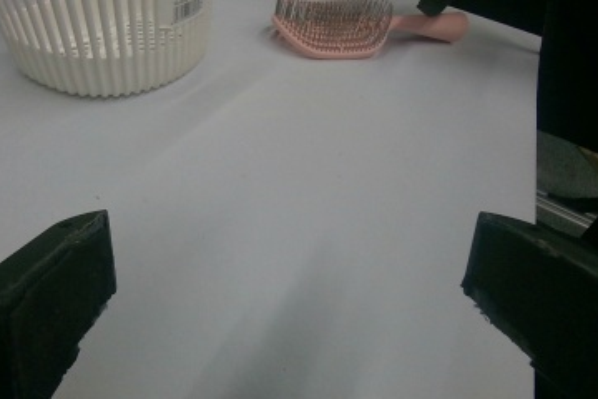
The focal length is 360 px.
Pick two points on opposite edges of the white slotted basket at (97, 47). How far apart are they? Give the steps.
True span ≈ 13.0 cm
Opposite edges: (9, 48), (205, 48)
Span in pixels = 205 - 9 = 196 px
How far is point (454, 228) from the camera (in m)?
0.219
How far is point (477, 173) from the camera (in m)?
0.257
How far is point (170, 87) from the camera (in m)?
0.270
